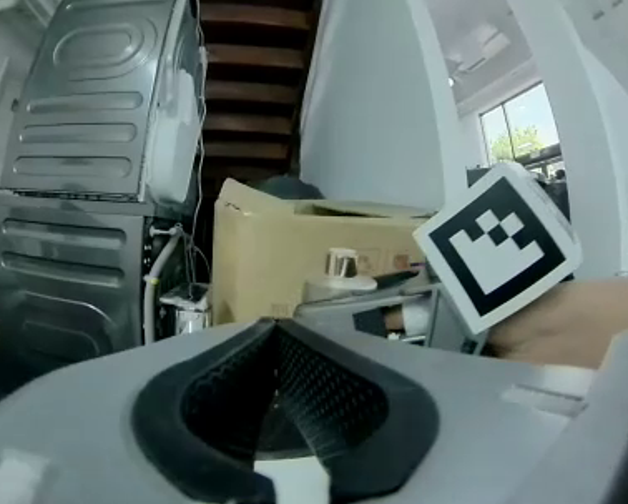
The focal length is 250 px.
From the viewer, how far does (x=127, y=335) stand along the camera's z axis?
1.675 feet

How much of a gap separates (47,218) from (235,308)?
1.897 ft

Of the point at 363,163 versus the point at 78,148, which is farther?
the point at 363,163

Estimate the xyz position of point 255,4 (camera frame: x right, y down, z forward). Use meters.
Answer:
(-0.301, -1.485, 1.030)

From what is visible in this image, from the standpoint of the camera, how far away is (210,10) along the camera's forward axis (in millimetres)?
965

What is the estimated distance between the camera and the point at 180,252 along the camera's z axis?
739 millimetres

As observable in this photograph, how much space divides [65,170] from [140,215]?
0.249 metres

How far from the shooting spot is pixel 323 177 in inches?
66.80

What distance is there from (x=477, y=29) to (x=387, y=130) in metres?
5.261

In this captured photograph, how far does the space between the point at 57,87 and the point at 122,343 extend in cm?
73.0

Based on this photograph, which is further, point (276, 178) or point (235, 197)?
point (276, 178)

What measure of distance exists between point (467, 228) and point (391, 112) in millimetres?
910

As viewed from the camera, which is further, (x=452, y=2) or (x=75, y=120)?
(x=452, y=2)

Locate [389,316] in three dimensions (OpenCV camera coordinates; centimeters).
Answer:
(5.4, 4.7, 18.3)

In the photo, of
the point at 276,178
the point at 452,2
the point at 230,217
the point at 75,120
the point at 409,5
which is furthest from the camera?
the point at 452,2

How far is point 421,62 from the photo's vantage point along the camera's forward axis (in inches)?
25.42

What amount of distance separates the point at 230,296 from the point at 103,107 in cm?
59.9

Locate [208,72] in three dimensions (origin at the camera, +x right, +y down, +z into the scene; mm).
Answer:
(-689, -1204, 1310)

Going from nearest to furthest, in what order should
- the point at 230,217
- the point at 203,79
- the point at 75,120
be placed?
the point at 230,217 → the point at 75,120 → the point at 203,79

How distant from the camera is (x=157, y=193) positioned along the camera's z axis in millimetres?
567

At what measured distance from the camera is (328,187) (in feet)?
5.241

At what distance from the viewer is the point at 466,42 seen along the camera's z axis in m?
3.753

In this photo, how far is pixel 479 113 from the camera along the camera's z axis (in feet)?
20.316
